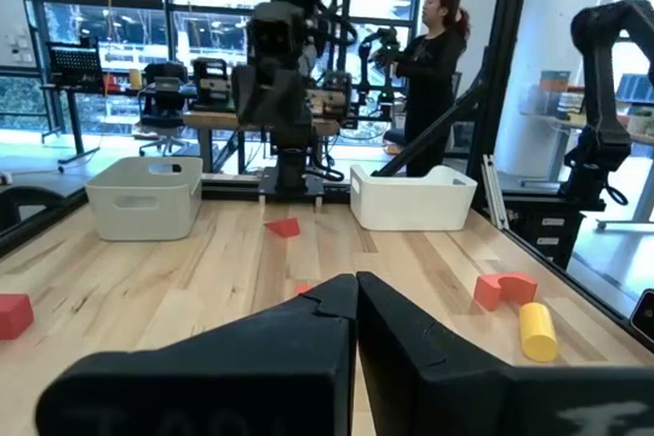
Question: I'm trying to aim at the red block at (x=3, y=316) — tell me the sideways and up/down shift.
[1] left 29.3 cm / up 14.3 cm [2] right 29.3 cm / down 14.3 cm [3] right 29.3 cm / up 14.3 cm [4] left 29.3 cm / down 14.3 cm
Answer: 4

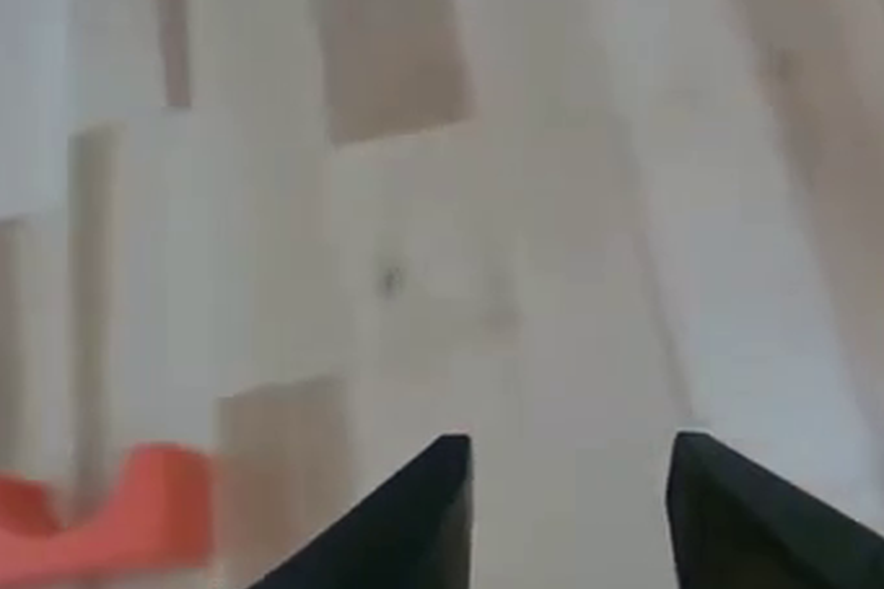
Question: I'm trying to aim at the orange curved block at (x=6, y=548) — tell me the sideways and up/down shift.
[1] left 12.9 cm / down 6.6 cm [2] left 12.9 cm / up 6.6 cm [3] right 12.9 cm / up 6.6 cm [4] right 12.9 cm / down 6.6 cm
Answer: 1

